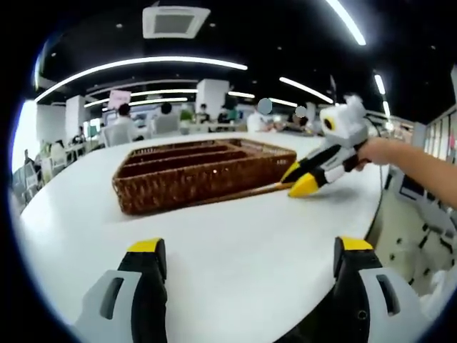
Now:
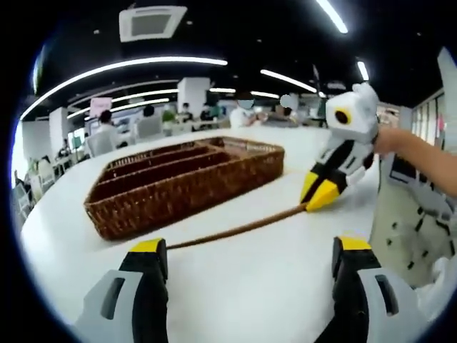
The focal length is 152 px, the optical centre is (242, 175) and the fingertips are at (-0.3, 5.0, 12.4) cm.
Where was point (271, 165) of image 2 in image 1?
[284, 165]
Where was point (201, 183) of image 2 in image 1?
[223, 173]
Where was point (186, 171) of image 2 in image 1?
[211, 162]
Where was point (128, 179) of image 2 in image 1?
[154, 164]
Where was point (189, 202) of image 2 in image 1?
[210, 188]
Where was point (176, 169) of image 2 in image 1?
[199, 160]
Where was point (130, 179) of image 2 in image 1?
[156, 164]
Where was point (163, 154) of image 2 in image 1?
[185, 148]
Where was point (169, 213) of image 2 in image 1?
[191, 196]
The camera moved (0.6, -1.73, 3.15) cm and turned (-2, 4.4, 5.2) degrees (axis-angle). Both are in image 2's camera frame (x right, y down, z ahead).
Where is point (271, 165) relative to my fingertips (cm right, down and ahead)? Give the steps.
Match in image 1: (284, 165)
Lens distortion: small
Without the rotation = (284, 165) rotated by (2, -4.4, -5.2) degrees = (271, 157)
Disparity in y = 157 − 165 = -8 px, too small to triangulate
Estimated depth ≈ 26.7 cm
Right of the camera ≈ 5.2 cm
Down from the camera ≈ -1.9 cm
Offset = (right, down, depth) − fingertips = (5.2, -1.9, 26.7) − (-0.3, 5.0, 12.4) = (5.5, -6.9, 14.3) cm
Between the fingers? no
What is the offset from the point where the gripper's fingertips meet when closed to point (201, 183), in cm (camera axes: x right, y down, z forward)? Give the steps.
Match in image 1: (223, 173)
Lens distortion: small
Without the rotation = (223, 173) rotated by (2, -4.4, -5.2) degrees = (211, 170)
Disparity in y = 170 − 183 = -13 px
Pixels from centre = 170 − 175 = -5 px
Depth = (focal length × move down − pixels from centre × move ahead) ÷ disparity = (152 × (-1.73) − (-5) × 3.15) ÷ (-13) = (-262.96 − (-15.75)) ÷ (-13) = -247.21 ÷ (-13) = 19.0 cm
Right of the camera ≈ -5.3 cm
Down from the camera ≈ 0.9 cm
Offset = (right, down, depth) − fingertips = (-5.3, 0.9, 19.0) − (-0.3, 5.0, 12.4) = (-5.0, -4.1, 6.6) cm
Between the fingers? no
